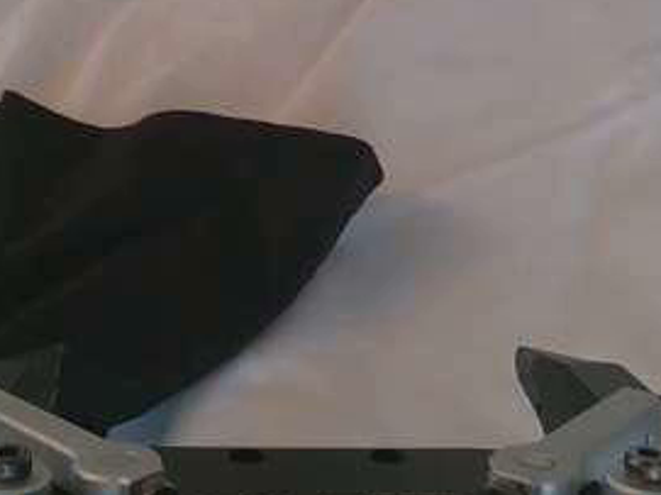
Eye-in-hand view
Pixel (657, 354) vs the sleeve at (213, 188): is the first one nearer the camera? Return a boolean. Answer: True
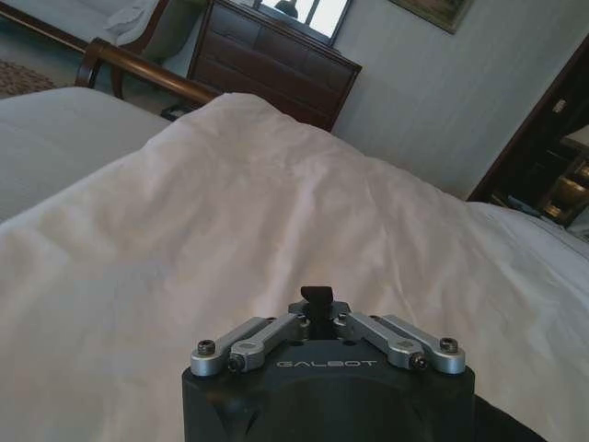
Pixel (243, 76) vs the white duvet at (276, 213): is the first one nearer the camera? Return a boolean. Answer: False
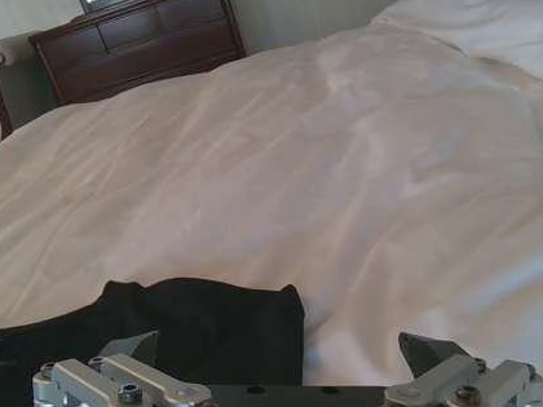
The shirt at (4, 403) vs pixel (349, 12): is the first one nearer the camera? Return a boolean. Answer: True
